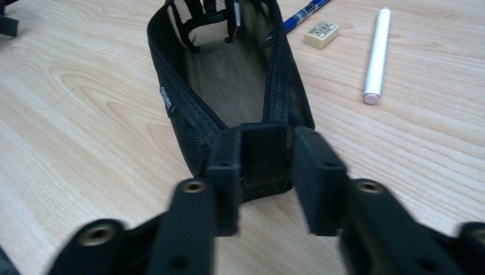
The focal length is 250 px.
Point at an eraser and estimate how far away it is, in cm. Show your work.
Location: (320, 36)
Opposite edges: (309, 45), (333, 24)
Apparent span = √((333 − 309)² + (45 − 24)²) = 32 px
True span ≈ 3.4 cm
Depth = focal length × true span ÷ apparent span = 250 × 3.4 ÷ 32 = 26.6 cm
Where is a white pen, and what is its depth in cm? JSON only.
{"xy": [373, 88], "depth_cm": 20.3}
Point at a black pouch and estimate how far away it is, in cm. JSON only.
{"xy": [229, 79], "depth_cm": 24.3}
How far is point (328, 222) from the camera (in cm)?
7.7
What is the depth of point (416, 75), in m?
0.222
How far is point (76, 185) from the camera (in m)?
0.190
